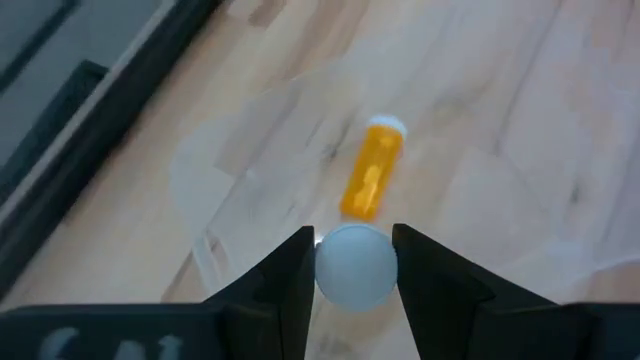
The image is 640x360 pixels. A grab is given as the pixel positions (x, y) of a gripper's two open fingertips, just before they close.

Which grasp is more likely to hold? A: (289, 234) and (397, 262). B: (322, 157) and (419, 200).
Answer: B

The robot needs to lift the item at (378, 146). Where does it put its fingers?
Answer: [[338, 166], [404, 188]]

